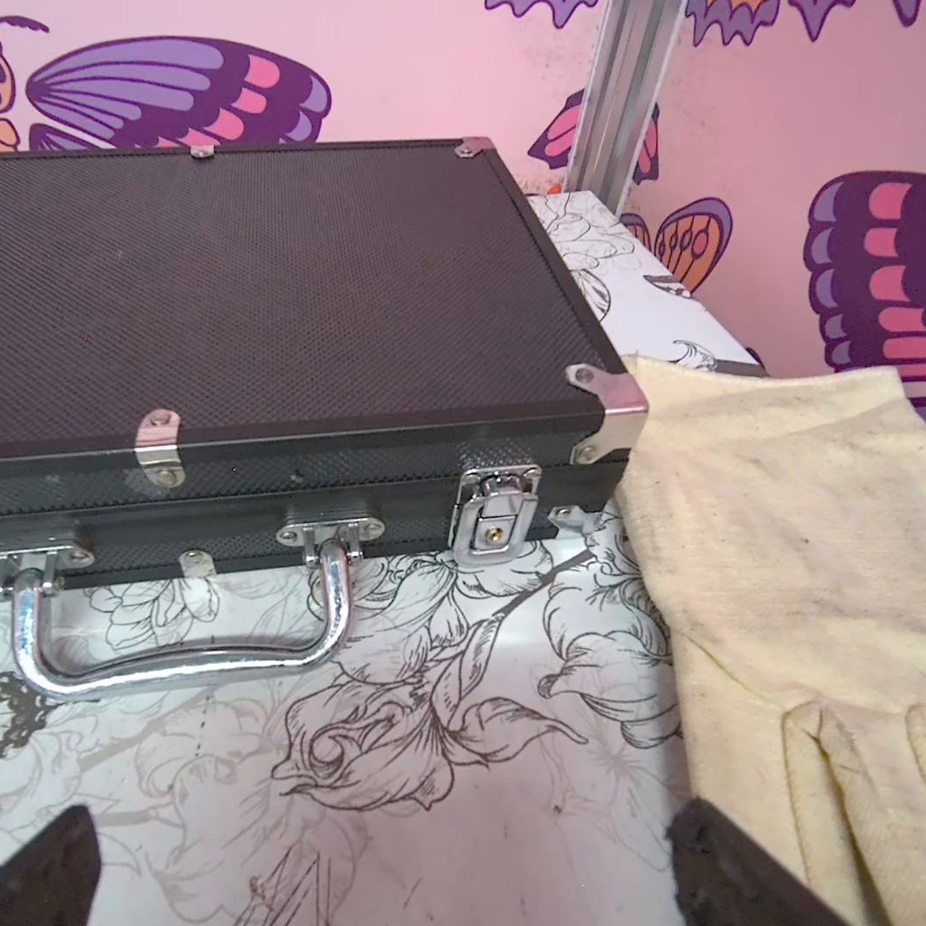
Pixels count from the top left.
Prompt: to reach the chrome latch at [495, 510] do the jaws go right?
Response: Yes

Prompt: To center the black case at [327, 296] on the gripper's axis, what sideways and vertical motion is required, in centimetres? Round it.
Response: Left 2 cm / up 6 cm

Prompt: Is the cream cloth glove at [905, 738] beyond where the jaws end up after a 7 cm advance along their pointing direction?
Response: No

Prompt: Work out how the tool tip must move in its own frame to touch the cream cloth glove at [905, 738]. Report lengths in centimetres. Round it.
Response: Right 14 cm / down 4 cm / forward 5 cm

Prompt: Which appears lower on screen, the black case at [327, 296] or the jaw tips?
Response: The jaw tips

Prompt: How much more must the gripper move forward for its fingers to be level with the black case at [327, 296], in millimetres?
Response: 160 mm

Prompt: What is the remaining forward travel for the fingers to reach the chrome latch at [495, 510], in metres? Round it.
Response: 0.11 m

